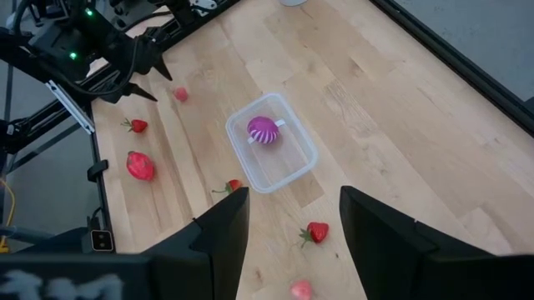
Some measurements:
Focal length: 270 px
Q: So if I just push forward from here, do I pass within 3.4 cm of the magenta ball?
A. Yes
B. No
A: B.
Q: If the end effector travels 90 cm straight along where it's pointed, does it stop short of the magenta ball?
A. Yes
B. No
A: B.
